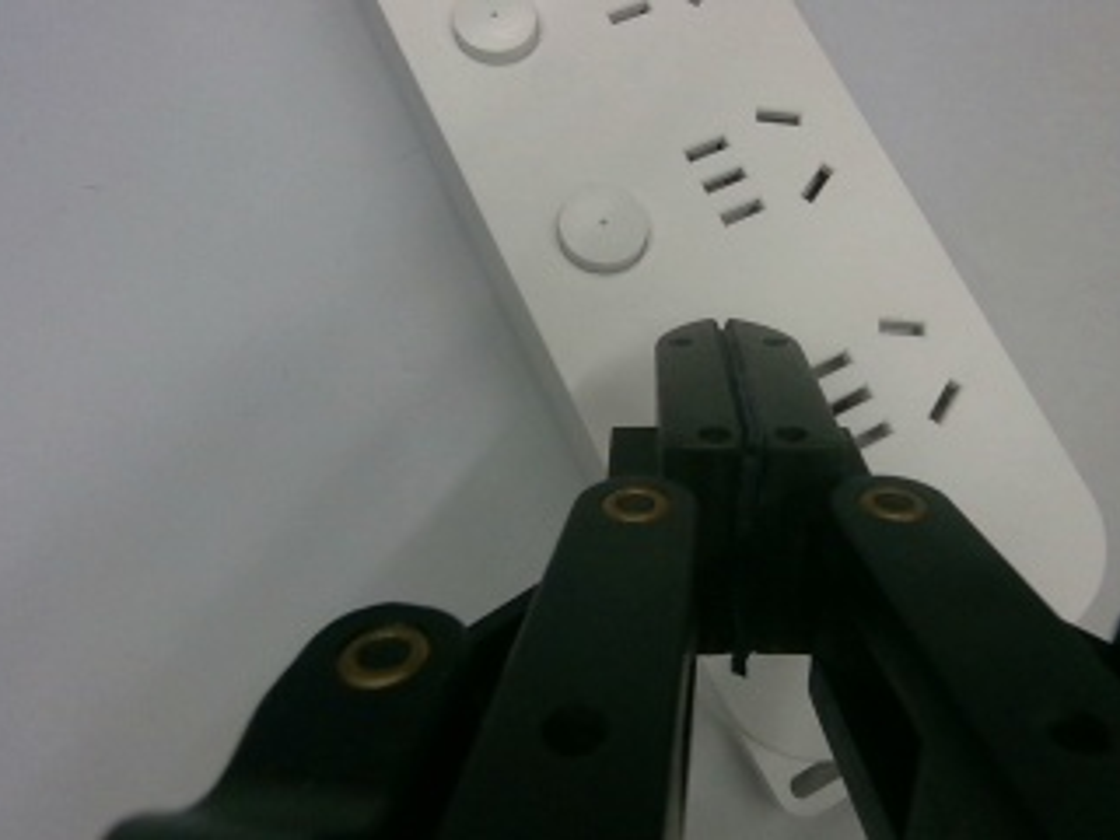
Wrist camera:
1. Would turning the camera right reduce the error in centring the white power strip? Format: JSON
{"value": "yes"}
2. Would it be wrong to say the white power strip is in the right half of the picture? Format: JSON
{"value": "no"}
